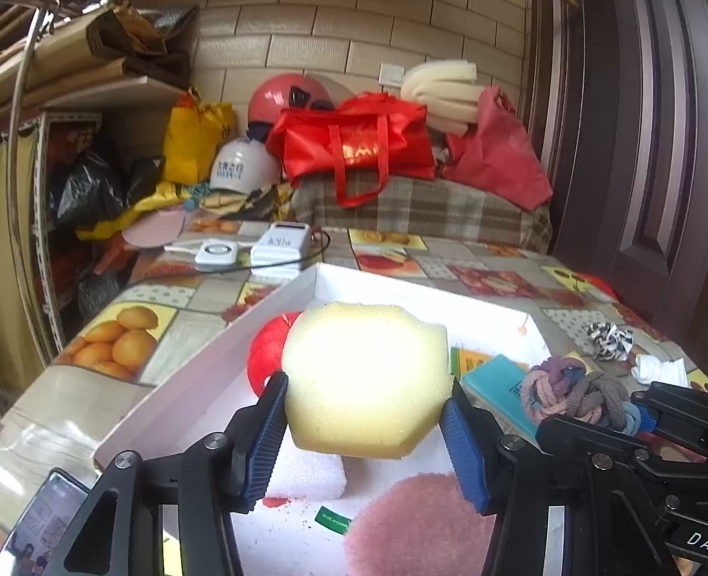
Depth-wise, pixel (299, 115) or the pale yellow hexagonal sponge: which comes first?
=> The pale yellow hexagonal sponge.
